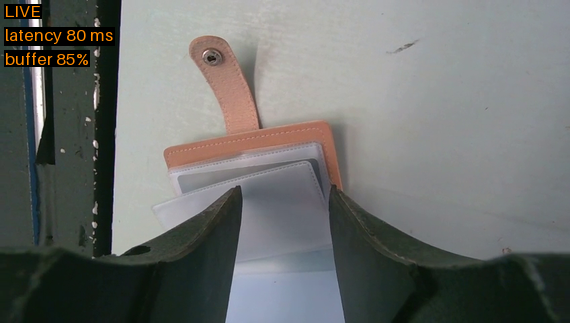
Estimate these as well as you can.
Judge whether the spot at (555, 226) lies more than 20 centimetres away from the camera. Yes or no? no
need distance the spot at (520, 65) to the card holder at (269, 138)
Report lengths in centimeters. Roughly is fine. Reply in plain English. My estimate is 12 centimetres.
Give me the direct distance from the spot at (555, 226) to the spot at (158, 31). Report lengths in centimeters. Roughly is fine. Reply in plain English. ~24 centimetres
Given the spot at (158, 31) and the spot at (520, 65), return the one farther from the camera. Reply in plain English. Looks like the spot at (158, 31).
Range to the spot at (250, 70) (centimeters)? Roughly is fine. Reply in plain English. It's about 16 centimetres away.
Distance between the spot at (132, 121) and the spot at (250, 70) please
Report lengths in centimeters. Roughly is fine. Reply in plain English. They're about 9 centimetres apart.
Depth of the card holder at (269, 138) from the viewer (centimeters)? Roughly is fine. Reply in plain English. Looks like 15 centimetres.
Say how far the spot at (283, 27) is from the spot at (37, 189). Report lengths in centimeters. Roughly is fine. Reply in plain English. Looks like 24 centimetres.
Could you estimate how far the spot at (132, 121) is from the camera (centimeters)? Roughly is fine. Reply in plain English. About 19 centimetres.
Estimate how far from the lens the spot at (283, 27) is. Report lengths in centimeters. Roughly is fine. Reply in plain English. 15 centimetres or so.
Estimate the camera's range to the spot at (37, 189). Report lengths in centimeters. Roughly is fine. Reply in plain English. Maybe 23 centimetres.
